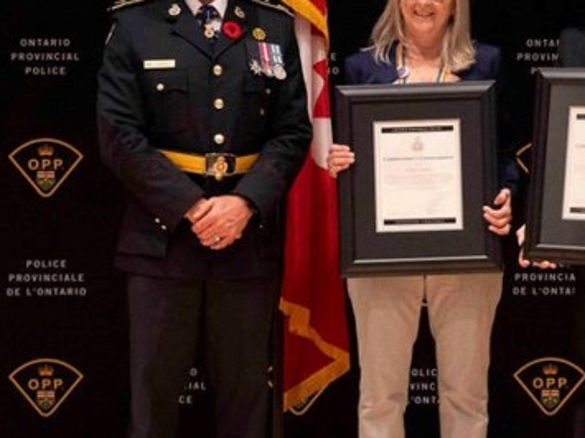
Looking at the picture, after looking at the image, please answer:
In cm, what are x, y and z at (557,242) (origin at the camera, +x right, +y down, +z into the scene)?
(66, 6, 356)

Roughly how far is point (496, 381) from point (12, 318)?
68.7 inches

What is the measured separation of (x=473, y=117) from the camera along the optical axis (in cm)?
361

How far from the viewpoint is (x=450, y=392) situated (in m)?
3.77

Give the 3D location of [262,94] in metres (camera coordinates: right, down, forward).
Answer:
(-0.08, -0.33, 3.87)

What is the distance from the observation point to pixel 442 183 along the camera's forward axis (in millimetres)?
3626

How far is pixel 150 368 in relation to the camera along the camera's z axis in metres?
3.84

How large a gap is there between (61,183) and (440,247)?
6.40ft

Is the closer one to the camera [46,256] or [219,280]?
[219,280]

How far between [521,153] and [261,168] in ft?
5.32

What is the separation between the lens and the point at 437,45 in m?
3.76

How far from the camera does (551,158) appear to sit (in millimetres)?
3555

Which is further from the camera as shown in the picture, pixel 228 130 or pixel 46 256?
pixel 46 256

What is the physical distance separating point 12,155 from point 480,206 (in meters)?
2.14

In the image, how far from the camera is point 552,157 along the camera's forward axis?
3.55m

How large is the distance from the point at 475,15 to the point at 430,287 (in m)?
1.62

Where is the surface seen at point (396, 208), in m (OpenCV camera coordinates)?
(0.26, -0.03, 3.64)

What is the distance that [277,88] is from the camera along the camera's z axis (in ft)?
12.9

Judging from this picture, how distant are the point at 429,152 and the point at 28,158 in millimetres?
1993

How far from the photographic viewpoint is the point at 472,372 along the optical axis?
12.3 feet
